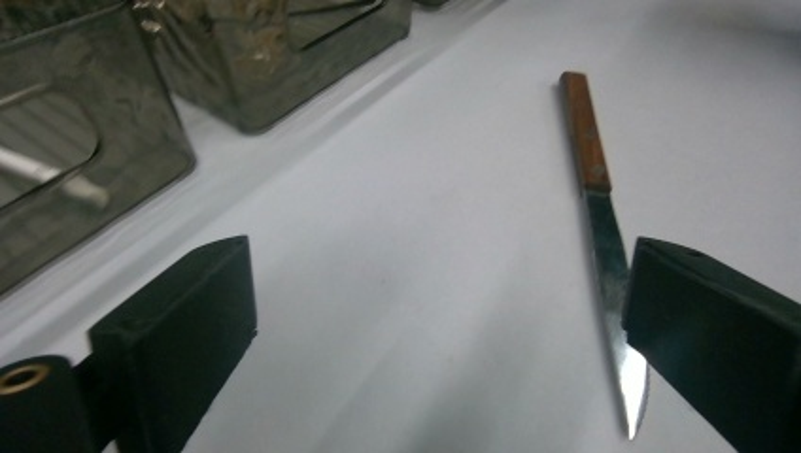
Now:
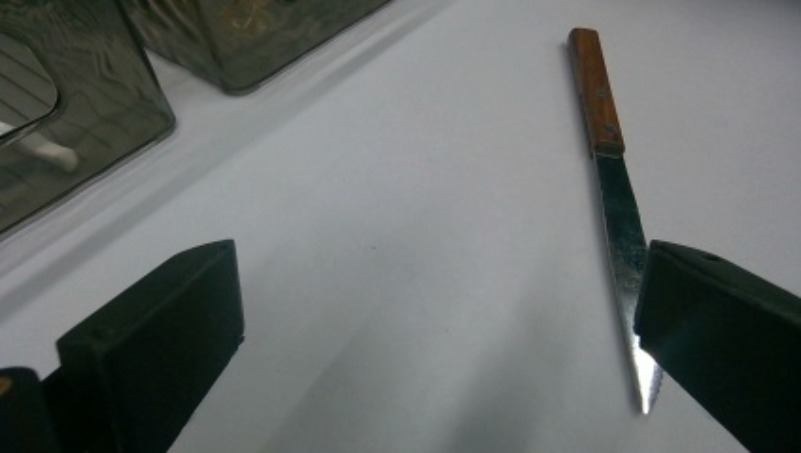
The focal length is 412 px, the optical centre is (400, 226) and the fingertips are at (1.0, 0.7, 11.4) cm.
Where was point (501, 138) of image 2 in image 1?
[498, 177]
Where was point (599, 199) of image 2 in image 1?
[589, 236]
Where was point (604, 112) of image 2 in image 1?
[592, 153]
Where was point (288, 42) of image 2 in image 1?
[300, 83]
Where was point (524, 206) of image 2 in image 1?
[519, 242]
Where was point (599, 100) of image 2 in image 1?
[588, 142]
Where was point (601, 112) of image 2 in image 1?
[590, 153]
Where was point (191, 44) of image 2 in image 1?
[210, 86]
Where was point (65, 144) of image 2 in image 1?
[99, 184]
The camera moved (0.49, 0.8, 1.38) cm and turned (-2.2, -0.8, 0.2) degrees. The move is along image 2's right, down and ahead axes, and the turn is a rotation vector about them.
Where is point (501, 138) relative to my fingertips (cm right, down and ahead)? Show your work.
Same point in image 1: (498, 177)
Lens distortion: small
Without the rotation = (498, 177) rotated by (2.2, 0.8, -0.2) degrees = (504, 160)
Shift in y = 160 − 138 = 22 px
Pixels from centre = 160 − 226 = -66 px
Depth = (focal length × move down − pixels from centre × move ahead) ÷ shift = (412 × 0.8 − (-66) × 1.38) ÷ 22 = (329.6 − (-91.08)) ÷ 22 = 420.68 ÷ 22 = 19.1 cm
Right of the camera = (x − centre x) × depth ÷ focal length = (501 − 400) × 19.1 ÷ 412 = 4.7 cm
Down from the camera = (y − centre y) × depth ÷ focal length = (138 − 226) × 19.1 ÷ 412 = -4.1 cm
From the fingertips = (right, down, depth) − fingertips = (4.7, -4.1, 19.1) − (1.0, 0.7, 11.4) = (3.7, -4.8, 7.7) cm
Is that point where the fingertips would close? no
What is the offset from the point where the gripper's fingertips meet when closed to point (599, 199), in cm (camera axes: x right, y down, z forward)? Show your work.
Same point in image 1: (589, 236)
Lens distortion: small
Without the rotation = (589, 236) rotated by (2.2, 0.8, -0.2) degrees = (596, 220)
Shift in y = 220 − 199 = 21 px
Pixels from centre = 220 − 226 = -6 px
Depth = (focal length × move down − pixels from centre × move ahead) ÷ shift = (412 × 0.8 − (-6) × 1.38) ÷ 21 = (329.6 − (-8.28)) ÷ 21 = 337.88 ÷ 21 = 16.1 cm
Right of the camera = (x − centre x) × depth ÷ focal length = (599 − 400) × 16.1 ÷ 412 = 7.8 cm
Down from the camera = (y − centre y) × depth ÷ focal length = (199 − 226) × 16.1 ÷ 412 = -1.1 cm
From the fingertips = (right, down, depth) − fingertips = (7.8, -1.1, 16.1) − (1.0, 0.7, 11.4) = (6.8, -1.8, 4.7) cm
Is that point where the fingertips would close? no
